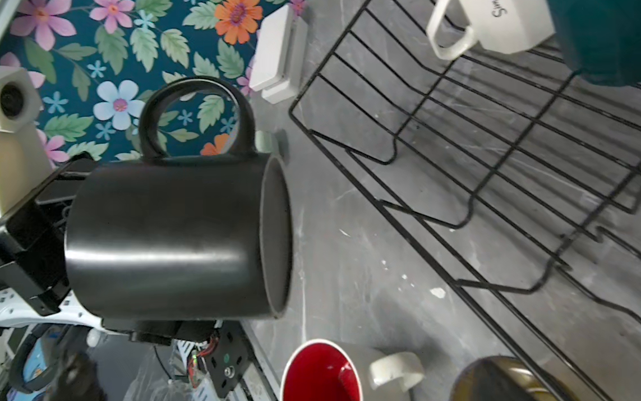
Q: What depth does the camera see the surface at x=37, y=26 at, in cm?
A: Somewhere near 52.1 cm.
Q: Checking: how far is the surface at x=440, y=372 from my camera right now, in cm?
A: Roughly 34.6 cm from the viewpoint.
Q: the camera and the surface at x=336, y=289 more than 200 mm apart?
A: yes
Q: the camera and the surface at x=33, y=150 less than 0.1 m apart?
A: no
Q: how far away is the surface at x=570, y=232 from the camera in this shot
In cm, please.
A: Maybe 31.7 cm.
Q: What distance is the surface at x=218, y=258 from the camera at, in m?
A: Looks like 0.165 m.
